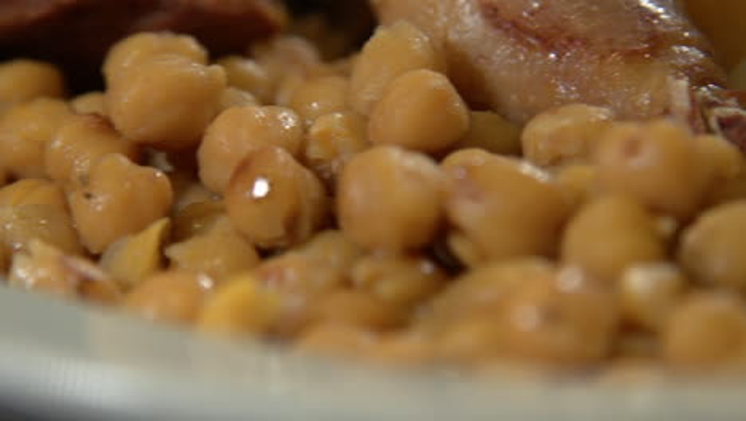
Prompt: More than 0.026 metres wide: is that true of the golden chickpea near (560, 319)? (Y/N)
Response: N

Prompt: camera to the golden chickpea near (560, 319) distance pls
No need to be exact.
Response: 0.17 metres

